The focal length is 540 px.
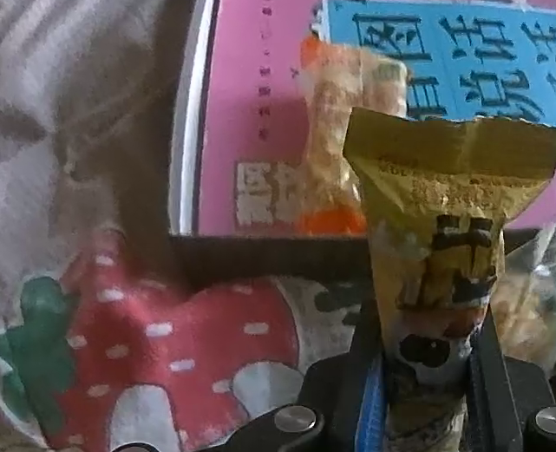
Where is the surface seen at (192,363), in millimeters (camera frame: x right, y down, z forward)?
(-29, 45, 171)

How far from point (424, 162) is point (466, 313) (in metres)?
0.029

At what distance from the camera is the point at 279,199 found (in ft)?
0.696

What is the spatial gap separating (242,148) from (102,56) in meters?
0.090

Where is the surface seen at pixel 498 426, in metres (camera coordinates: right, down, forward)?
(0.033, 0.033, 0.076)

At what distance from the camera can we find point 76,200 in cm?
21.1

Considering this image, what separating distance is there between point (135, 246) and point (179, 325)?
0.040 meters

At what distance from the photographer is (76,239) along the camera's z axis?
199 mm

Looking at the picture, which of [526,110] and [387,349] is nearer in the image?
[387,349]

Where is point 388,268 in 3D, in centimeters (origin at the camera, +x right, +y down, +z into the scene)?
(2.0, 0.8, 9.6)

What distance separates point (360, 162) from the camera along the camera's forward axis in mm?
92

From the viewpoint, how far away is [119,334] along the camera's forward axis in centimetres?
16.5

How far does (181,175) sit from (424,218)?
0.126m

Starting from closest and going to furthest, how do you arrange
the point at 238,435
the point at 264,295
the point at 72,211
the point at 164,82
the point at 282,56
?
1. the point at 238,435
2. the point at 264,295
3. the point at 72,211
4. the point at 164,82
5. the point at 282,56

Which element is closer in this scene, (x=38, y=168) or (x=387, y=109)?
(x=387, y=109)

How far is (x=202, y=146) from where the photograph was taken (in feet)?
0.738

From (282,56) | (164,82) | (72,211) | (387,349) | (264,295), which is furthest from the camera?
(282,56)

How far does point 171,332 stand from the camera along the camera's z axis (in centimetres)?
16.6

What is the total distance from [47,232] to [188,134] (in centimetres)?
7.1

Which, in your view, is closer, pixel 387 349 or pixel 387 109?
pixel 387 349

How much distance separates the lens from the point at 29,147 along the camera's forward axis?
230 mm

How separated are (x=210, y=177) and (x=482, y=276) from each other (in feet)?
0.481

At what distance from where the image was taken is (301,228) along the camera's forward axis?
0.607 feet
